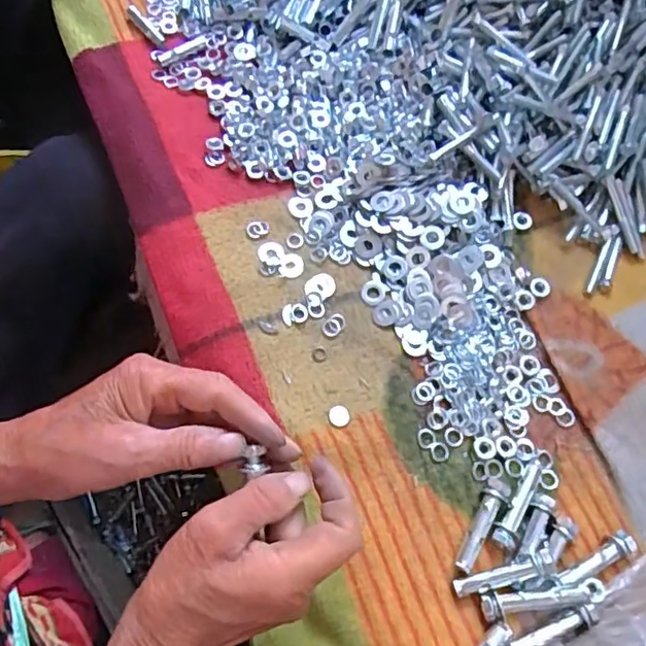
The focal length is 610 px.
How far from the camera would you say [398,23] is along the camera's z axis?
1.552ft

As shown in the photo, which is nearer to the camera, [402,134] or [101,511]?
[402,134]

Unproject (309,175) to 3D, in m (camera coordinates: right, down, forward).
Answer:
(-0.011, -0.110, 0.448)

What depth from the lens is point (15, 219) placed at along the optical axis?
17.21 inches

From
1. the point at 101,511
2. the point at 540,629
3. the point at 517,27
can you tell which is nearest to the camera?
the point at 540,629

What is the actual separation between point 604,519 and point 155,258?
33.5cm

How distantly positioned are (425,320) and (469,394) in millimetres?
55

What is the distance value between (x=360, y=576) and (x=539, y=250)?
253mm

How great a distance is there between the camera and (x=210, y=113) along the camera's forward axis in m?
0.455

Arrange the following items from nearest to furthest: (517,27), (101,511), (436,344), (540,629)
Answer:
(540,629) < (436,344) < (517,27) < (101,511)

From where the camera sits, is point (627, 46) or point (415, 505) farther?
point (627, 46)

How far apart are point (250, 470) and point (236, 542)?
36 millimetres

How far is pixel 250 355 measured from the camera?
397 millimetres

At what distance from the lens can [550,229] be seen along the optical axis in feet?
1.490

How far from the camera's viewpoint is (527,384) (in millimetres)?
413

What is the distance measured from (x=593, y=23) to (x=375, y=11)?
166 mm

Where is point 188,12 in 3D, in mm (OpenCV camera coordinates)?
(-114, -260, 488)

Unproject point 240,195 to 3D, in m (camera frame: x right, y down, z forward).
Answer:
(-0.062, -0.094, 0.437)

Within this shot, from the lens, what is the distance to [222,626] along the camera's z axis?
0.280 meters

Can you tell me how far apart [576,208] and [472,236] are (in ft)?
0.282

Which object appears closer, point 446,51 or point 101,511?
point 446,51

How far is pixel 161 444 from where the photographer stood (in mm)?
287

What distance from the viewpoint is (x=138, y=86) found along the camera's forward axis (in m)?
0.459
